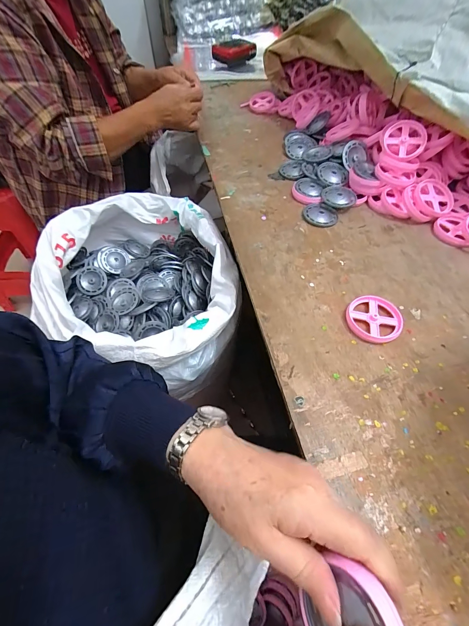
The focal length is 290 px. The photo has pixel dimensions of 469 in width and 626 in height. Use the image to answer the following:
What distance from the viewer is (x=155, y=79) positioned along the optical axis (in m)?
0.680

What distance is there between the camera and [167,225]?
0.647 m

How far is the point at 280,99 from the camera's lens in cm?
73.1

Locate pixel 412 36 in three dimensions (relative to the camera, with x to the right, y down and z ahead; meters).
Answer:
(0.343, -0.531, 0.556)

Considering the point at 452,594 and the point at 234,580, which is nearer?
the point at 452,594

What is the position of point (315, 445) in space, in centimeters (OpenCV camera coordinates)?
(7.8, 12.7, 27.7)

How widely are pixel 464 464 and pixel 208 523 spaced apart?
0.263 metres

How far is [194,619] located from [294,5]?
5.586 ft

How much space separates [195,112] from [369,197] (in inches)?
15.93

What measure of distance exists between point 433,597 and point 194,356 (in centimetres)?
33.6

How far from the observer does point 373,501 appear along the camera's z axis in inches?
9.97

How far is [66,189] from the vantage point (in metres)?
0.666

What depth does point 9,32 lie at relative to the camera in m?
0.449

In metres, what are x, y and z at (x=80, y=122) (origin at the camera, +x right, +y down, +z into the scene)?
(-0.287, -0.355, 0.538)

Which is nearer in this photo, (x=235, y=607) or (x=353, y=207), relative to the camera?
(x=235, y=607)

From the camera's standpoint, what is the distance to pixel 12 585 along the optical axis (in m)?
0.186

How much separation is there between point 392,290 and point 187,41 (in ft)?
3.843

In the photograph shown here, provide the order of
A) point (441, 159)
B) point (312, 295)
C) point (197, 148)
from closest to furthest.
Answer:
point (312, 295)
point (441, 159)
point (197, 148)

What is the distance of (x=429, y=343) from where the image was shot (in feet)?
1.133

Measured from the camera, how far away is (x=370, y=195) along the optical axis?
0.502m

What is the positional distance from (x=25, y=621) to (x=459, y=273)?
0.572m

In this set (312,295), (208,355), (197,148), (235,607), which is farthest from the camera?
(197,148)

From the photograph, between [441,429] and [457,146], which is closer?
[441,429]
